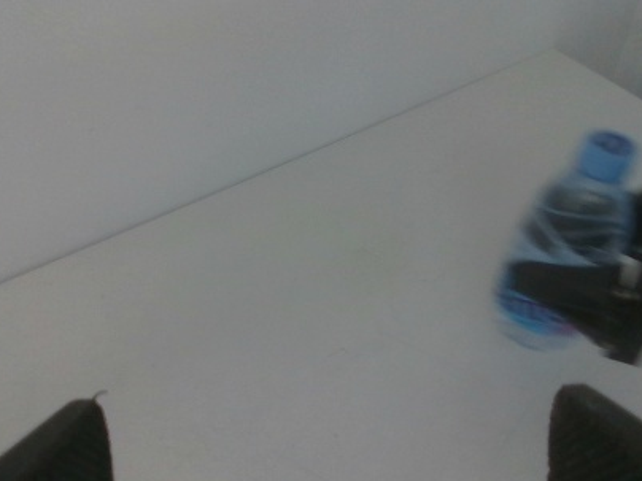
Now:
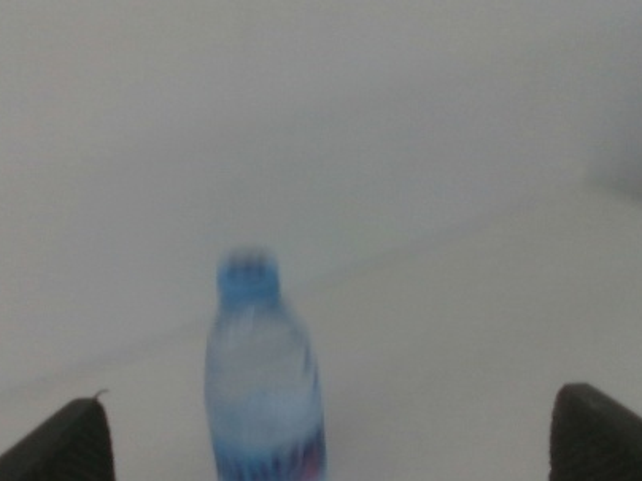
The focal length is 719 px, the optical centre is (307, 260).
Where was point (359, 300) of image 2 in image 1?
[333, 167]
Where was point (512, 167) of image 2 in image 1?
[485, 28]
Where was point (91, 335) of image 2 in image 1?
[85, 209]
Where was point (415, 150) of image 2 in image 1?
[393, 18]
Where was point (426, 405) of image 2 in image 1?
[391, 277]
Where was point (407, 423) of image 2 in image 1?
[374, 293]
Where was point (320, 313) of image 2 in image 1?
[296, 180]
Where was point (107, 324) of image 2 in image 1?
[99, 199]
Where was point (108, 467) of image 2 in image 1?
on the gripper
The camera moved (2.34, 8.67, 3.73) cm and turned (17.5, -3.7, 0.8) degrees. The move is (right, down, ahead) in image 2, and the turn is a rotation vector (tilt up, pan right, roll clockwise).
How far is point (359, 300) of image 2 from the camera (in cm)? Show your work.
In image 1: (333, 167)
Lens distortion: small
With the camera's turn undone = (333, 167) rotated by (-17.5, 3.7, -0.8) degrees = (381, 388)
Shift in y = 388 - 300 = 88 px
Pixels from centre = 388 - 260 = 128 px
Depth = (focal length * move down - pixels from centre * move ahead) / shift = (719 * 8.67 - 128 * 3.73) / 88 = (6233.73 - 477.44) / 88 = 5756.29 / 88 = 65.4 cm
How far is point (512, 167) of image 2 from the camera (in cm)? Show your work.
In image 1: (485, 28)
Lens distortion: small
With the camera's turn undone = (485, 28) rotated by (-17.5, 3.7, -0.8) degrees = (524, 251)
Shift in y = 251 - 167 = 84 px
Pixels from centre = 251 - 260 = -9 px
Depth = (focal length * move down - pixels from centre * move ahead) / shift = (719 * 8.67 - (-9) * 3.73) / 84 = (6233.73 - (-33.57)) / 84 = 6267.3 / 84 = 74.6 cm
